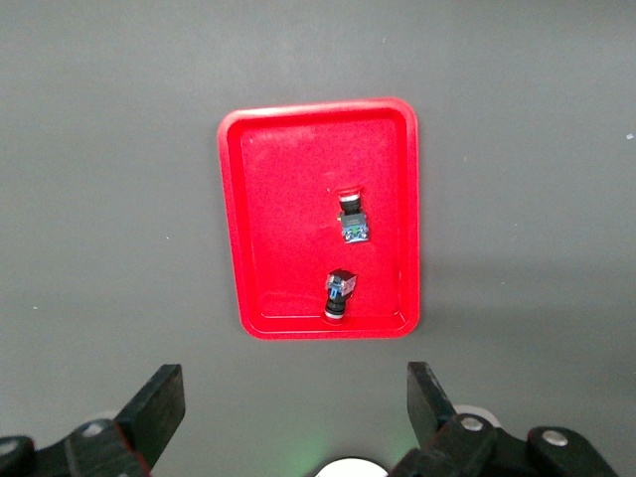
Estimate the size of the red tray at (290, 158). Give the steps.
Physical span ~ 33.5 cm
Edge pixels: (316, 104), (326, 338)
Span in the image = sqrt((326 - 316)**2 + (338 - 104)**2) = 234 px
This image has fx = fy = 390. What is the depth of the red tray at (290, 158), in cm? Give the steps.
Distance = focal length * physical span / span in the image = 390 * 33.5 / 234 = 55.8 cm
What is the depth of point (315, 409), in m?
0.637
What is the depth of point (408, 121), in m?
0.495
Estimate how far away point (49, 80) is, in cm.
55.0
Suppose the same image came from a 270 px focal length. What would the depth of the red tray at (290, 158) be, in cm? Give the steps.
Distance = focal length * physical span / span in the image = 270 * 33.5 / 234 = 38.7 cm
